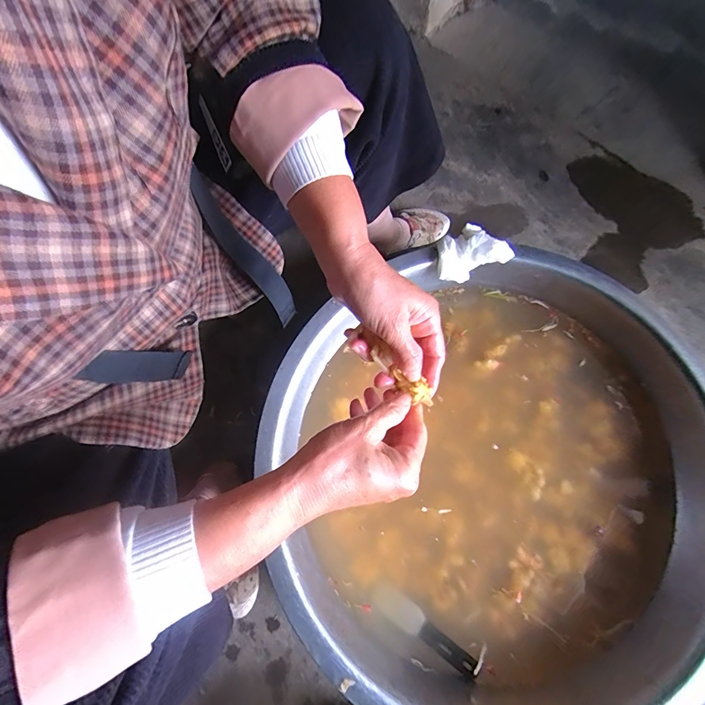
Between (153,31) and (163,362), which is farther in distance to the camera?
(163,362)

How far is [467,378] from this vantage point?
605 millimetres

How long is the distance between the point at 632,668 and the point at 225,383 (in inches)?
27.91

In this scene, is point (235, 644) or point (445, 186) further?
point (445, 186)

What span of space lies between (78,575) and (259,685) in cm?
55.5

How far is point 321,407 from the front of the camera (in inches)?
22.85

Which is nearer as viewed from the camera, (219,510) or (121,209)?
(121,209)

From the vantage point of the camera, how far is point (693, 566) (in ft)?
1.558

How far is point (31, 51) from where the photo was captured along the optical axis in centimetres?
13.3

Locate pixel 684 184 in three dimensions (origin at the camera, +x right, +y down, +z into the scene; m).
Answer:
(0.722, -0.366, 0.784)

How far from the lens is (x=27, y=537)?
0.192m

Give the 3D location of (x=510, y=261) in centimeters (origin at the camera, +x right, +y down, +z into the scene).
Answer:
(24.5, -14.2, 56.0)

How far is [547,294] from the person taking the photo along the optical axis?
60.0 cm

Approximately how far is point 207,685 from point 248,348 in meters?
0.542

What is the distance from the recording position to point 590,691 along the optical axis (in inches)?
17.28

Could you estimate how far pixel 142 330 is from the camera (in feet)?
0.945

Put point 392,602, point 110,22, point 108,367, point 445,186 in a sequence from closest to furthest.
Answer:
point 110,22, point 108,367, point 392,602, point 445,186

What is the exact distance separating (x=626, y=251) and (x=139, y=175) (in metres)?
0.911

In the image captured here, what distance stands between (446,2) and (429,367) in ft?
3.403

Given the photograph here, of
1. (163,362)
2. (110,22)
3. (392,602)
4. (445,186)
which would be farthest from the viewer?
(445,186)

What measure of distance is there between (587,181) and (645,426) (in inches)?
22.29

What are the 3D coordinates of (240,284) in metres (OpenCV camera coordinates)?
(-0.138, -0.084, 0.444)

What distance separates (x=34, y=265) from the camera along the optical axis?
156 mm
